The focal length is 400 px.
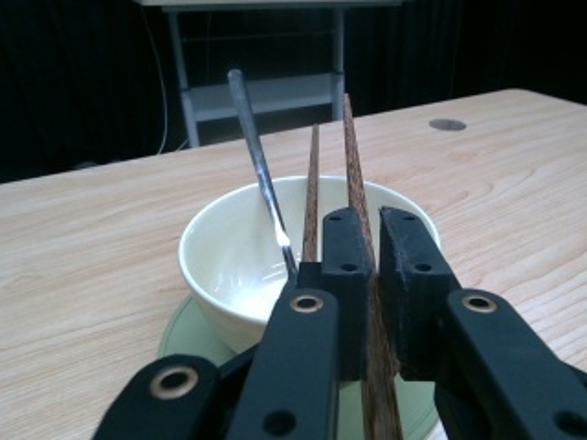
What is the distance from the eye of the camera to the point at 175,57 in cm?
147.0

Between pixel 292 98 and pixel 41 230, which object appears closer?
pixel 41 230

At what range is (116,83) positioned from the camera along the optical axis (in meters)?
1.580

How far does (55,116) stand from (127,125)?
0.801 ft

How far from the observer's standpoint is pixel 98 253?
0.300 meters

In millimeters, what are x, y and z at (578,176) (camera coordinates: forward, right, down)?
(376, 288, -44)

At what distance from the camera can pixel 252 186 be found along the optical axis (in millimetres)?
230

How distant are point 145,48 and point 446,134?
4.726ft

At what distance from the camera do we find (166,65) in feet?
5.310

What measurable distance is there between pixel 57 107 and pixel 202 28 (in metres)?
0.614

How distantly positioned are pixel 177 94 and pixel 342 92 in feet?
2.415

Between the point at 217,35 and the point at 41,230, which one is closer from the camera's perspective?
the point at 41,230

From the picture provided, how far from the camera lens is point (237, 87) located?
0.808 feet

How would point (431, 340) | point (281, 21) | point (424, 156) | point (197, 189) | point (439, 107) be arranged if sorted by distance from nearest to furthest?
1. point (431, 340)
2. point (197, 189)
3. point (424, 156)
4. point (439, 107)
5. point (281, 21)

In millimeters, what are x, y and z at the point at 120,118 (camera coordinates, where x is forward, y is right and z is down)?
(1642, -687, -407)

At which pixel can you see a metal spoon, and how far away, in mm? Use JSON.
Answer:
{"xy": [255, 156], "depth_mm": 236}

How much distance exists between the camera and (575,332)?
21.4 cm

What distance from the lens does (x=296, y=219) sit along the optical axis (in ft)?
0.794
